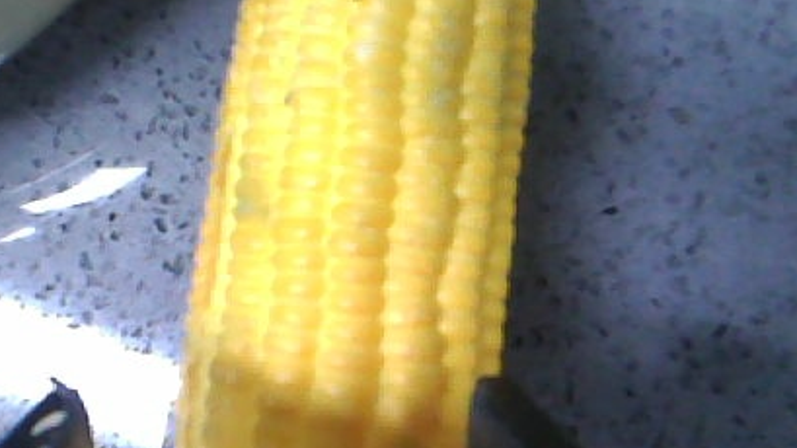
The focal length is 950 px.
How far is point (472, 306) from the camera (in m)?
0.14
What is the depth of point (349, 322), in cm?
13.1
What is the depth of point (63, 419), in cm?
10.5
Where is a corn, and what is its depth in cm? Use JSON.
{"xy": [353, 256], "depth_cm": 13.2}
